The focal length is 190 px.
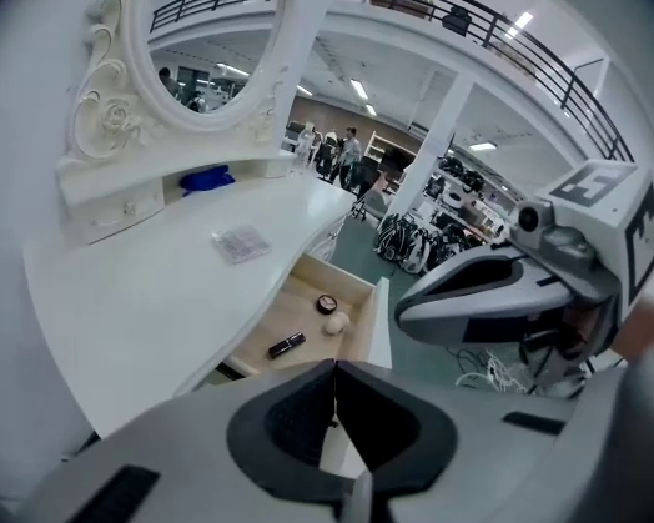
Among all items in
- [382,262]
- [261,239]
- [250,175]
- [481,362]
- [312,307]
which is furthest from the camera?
[382,262]

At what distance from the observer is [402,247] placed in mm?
2019

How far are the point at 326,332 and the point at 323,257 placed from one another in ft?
1.36

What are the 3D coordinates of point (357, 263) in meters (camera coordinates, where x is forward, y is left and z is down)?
(1.930, -0.316, 0.025)

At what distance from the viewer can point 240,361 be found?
9.16 inches

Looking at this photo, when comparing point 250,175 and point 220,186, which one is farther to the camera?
point 250,175

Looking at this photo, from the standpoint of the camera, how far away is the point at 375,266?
2001 millimetres

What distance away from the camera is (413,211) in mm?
2579

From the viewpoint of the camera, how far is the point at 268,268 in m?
0.30

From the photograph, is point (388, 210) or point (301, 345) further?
point (388, 210)

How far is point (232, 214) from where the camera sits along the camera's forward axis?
39.7 centimetres

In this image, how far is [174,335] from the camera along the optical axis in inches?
6.73

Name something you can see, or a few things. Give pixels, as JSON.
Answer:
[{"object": "carved oval mirror", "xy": [215, 24]}]

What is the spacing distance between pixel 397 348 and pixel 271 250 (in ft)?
4.11

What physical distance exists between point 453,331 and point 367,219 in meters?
3.38

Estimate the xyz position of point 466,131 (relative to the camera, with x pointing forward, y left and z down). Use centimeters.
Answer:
(290.0, -283.2, -270.4)

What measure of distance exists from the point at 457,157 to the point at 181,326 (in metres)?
3.25

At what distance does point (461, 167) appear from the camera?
2.11 meters
